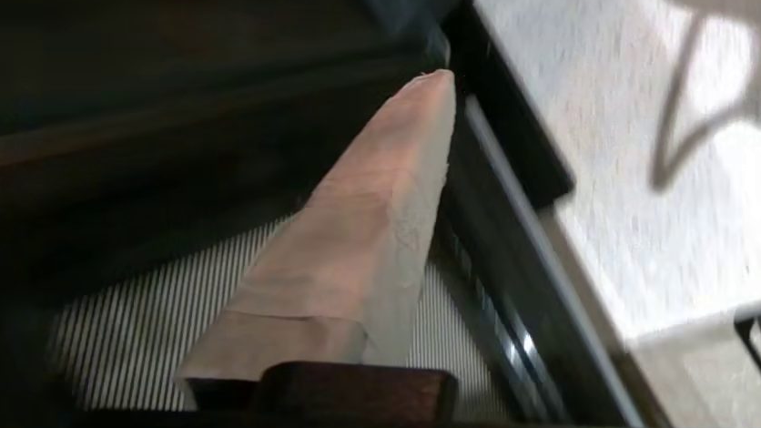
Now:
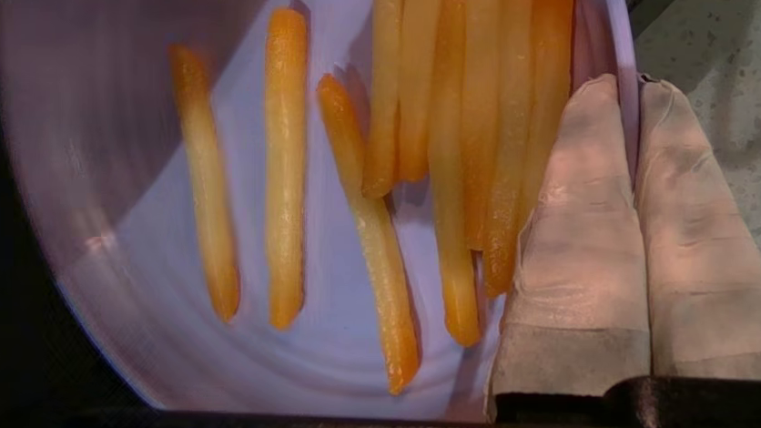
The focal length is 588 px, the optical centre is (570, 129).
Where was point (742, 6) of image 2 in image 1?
out of view
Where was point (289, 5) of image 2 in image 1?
out of view
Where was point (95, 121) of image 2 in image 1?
out of view
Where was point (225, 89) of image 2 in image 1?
out of view
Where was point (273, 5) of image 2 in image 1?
out of view
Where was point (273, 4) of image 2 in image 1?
out of view
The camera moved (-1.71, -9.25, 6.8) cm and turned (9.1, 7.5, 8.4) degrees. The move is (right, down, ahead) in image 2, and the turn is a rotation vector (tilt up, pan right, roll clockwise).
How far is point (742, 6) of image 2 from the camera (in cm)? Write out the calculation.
In image 1: out of view, so can't triangulate
Estimated depth: about 18.5 cm
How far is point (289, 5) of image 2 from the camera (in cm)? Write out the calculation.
In image 1: out of view, so can't triangulate
Estimated depth: about 18.0 cm
